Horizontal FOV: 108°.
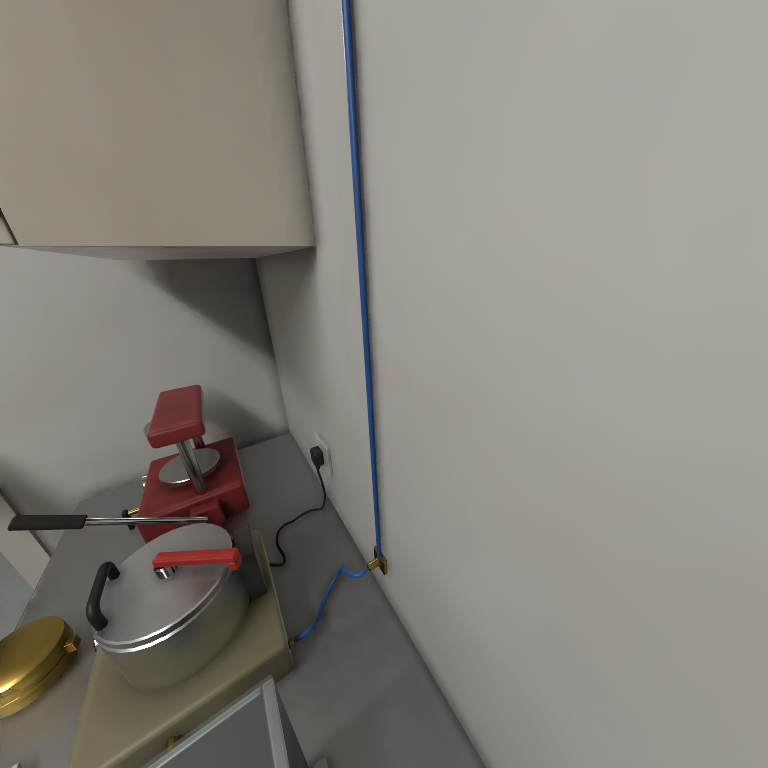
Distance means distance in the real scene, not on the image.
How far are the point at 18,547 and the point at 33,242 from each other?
1.006 meters

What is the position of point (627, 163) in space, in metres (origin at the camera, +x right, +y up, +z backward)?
(0.100, 0.091, -0.113)

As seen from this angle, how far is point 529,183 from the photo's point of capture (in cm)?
14.6

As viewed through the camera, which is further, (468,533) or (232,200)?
(232,200)

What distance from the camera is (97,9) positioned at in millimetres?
248

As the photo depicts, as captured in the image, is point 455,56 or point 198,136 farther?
point 198,136

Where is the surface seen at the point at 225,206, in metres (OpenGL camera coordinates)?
(-0.195, 0.219, -0.340)

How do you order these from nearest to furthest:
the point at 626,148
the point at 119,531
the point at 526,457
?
the point at 626,148, the point at 526,457, the point at 119,531

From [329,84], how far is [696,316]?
37.4cm

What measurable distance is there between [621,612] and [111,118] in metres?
0.577

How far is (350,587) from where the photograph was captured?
1.814 ft

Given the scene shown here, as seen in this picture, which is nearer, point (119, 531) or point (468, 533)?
point (468, 533)

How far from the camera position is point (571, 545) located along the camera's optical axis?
17.6 cm

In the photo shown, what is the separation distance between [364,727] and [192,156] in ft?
2.509

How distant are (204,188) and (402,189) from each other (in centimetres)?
25.6

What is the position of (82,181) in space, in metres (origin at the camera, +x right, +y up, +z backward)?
(-0.301, 0.202, -0.275)

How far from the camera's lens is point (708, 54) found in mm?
91

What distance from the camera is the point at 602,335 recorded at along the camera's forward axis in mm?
135

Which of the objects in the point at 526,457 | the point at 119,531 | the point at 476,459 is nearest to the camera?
the point at 526,457

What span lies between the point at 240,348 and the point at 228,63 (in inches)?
27.89

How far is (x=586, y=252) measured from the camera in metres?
0.132

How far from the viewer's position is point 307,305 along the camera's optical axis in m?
0.516

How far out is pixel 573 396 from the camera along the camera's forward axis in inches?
6.03
